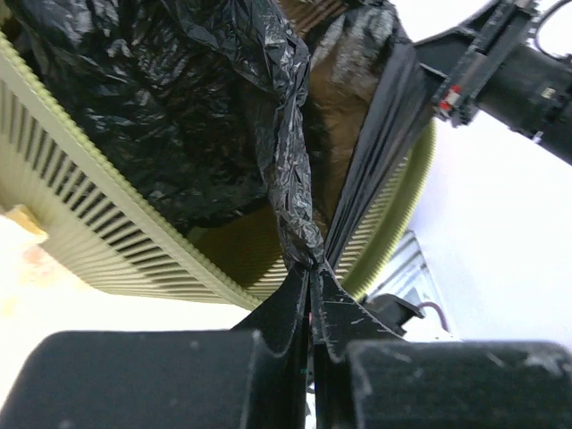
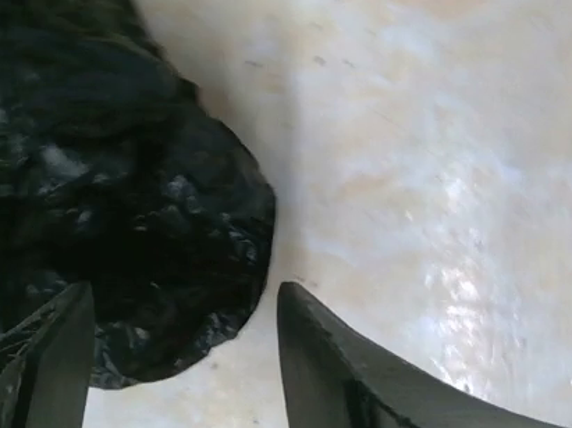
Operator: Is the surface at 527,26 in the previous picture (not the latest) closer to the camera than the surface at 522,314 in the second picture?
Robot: no
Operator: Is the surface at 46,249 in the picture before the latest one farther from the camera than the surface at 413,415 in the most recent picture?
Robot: yes
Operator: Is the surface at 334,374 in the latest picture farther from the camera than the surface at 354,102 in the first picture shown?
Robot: no
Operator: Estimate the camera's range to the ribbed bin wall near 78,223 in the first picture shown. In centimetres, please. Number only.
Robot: 24.4
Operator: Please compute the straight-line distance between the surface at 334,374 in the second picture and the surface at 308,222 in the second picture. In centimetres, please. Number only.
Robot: 13.6
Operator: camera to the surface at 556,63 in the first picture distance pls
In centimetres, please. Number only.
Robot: 27.7
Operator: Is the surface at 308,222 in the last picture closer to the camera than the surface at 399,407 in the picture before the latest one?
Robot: no
